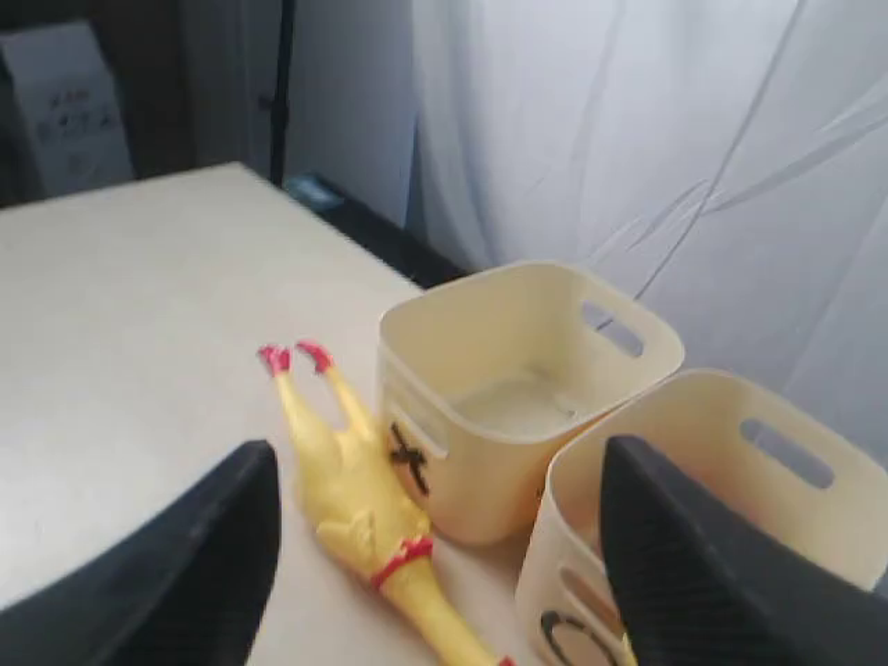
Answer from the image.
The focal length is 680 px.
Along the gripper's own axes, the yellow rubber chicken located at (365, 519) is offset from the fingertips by 5cm left, 24cm down and 29cm forward.
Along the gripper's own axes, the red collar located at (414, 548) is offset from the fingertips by 2cm left, 25cm down and 29cm forward.
